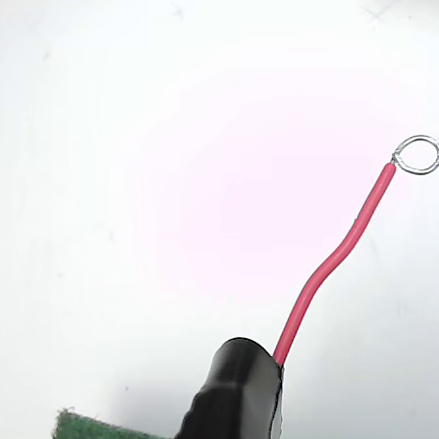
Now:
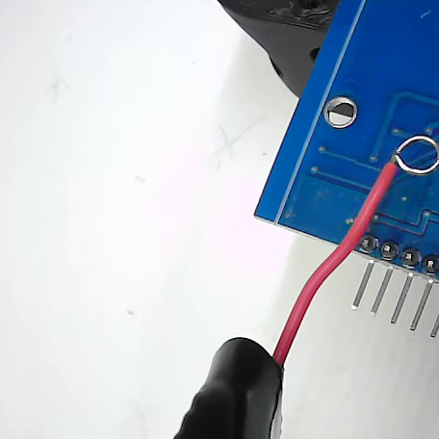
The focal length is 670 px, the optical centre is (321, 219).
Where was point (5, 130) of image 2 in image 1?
[124, 51]
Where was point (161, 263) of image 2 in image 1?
[344, 102]
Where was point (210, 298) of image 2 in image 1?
[403, 117]
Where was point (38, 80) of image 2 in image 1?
[158, 10]
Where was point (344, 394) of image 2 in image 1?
out of view
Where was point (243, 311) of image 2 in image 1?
[436, 119]
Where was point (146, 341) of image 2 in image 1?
[347, 165]
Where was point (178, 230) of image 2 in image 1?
[354, 77]
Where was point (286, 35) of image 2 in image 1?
out of view
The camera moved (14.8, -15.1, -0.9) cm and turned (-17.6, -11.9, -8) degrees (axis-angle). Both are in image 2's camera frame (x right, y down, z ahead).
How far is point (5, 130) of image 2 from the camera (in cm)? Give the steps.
In image 1: (124, 51)
Lens distortion: too large to triangulate
Depth ≈ 31.1 cm
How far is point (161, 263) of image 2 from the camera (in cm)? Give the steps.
In image 1: (344, 102)
Lens distortion: too large to triangulate
Depth ≈ 26.8 cm
